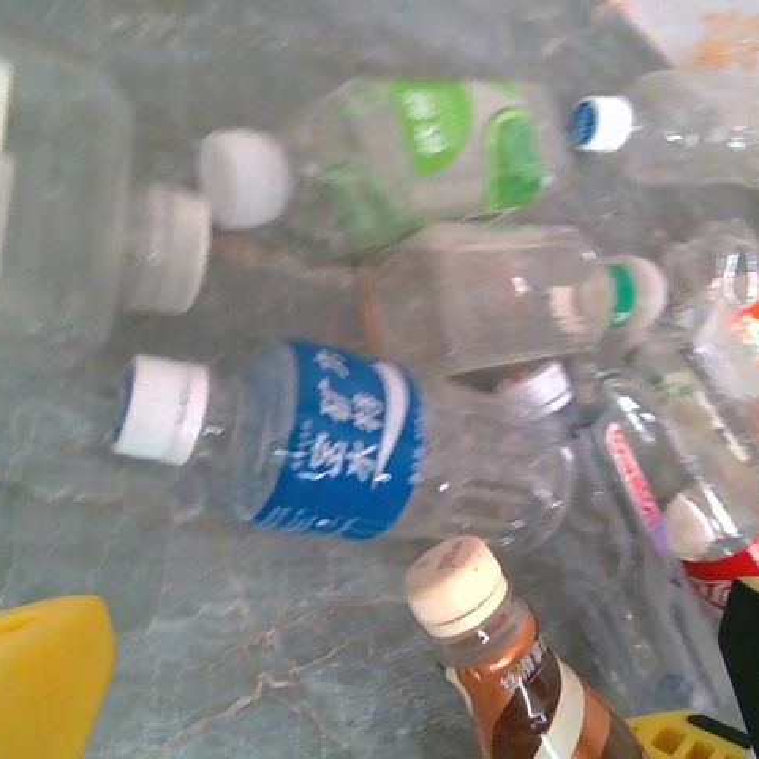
> After the wrist spins the camera half a turn around its viewing axis, where would the blue-labelled bottle @ (328, 441) be relative to the brown bottle @ (532, 707): right or left?
right
> Which direction, left or right, should a viewer glance to move from the brown bottle @ (532, 707) over to the blue-labelled bottle @ (328, 441) in this picture?
left
